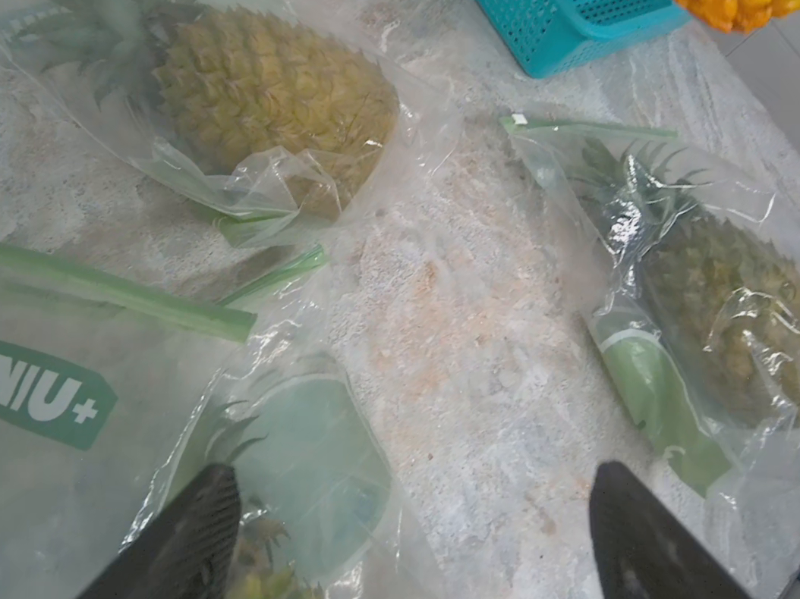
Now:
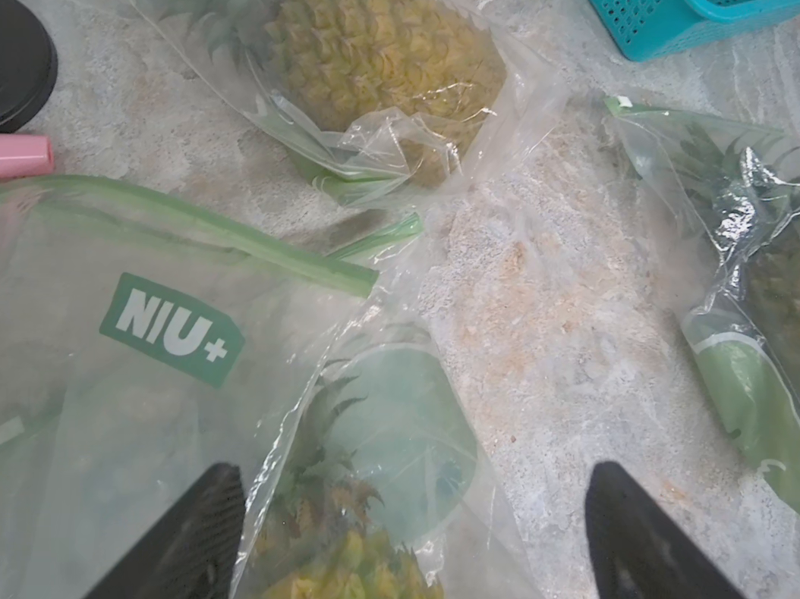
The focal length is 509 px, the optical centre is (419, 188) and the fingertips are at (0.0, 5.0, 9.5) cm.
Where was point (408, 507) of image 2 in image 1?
[318, 541]
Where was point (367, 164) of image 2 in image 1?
[257, 204]
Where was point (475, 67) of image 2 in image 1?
[361, 101]
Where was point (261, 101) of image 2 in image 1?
[148, 149]
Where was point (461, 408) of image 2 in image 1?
[373, 434]
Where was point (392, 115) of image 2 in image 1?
[276, 155]
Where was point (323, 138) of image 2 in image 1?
[210, 182]
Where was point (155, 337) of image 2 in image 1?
[19, 404]
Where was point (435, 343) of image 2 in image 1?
[346, 371]
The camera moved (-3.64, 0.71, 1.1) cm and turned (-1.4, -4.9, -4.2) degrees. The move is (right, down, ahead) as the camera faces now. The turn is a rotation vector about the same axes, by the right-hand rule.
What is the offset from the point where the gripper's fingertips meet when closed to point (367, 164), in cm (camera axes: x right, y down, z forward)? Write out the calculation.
In image 1: (257, 204)
Lens distortion: small
Corrected for the turn = (257, 204) rotated by (1.4, 4.9, 4.2) degrees = (304, 181)
Parallax in x = 304 - 367 = -63 px
Pixels from centre = 304 - 419 = -115 px
Depth = (focal length * move right - pixels from centre * move ahead) / parallax = (509 * (-3.64) - (-115) * 1.1) / (-63) = (-1852.76 - (-126.5)) / (-63) = -1726.26 / (-63) = 27.4 cm
Right of the camera = (x - centre x) * depth / focal length = (367 - 419) * 27.4 / 509 = -2.8 cm
Down from the camera = (y - centre y) * depth / focal length = (164 - 188) * 27.4 / 509 = -1.3 cm
Offset = (right, down, depth) - fingertips = (-2.8, -1.3, 27.4) - (0.0, 5.0, 9.5) = (-2.8, -6.3, 17.9) cm
Is that point where the fingertips would close? no
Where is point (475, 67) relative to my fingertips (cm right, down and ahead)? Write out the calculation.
In image 1: (361, 101)
Lens distortion: small
Corrected for the turn = (361, 101) rotated by (1.4, 4.9, 4.2) degrees = (412, 86)
Parallax in x = 412 - 475 = -63 px
Pixels from centre = 412 - 419 = -7 px
Depth = (focal length * move right - pixels from centre * move ahead) / parallax = (509 * (-3.64) - (-7) * 1.1) / (-63) = (-1852.76 - (-7.7)) / (-63) = -1845.06 / (-63) = 29.3 cm
Right of the camera ~ 3.2 cm
Down from the camera ~ -6.5 cm
Offset = (right, down, depth) - fingertips = (3.2, -6.5, 29.3) - (0.0, 5.0, 9.5) = (3.2, -11.5, 19.8) cm
Is that point where the fingertips would close? no
